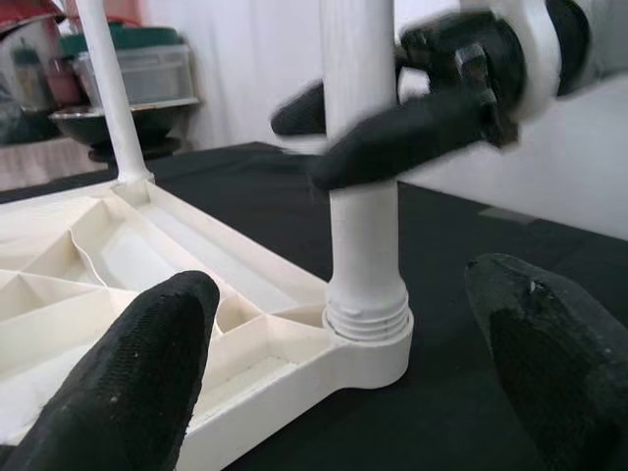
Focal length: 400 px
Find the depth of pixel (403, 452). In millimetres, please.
224 mm
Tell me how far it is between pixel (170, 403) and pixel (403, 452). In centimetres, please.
19.4 cm
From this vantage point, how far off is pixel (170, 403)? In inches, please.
2.8 in
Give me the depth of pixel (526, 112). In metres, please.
0.183 m
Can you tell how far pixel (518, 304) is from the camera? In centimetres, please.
7.7 cm
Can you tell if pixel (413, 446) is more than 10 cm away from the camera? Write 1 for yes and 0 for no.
1
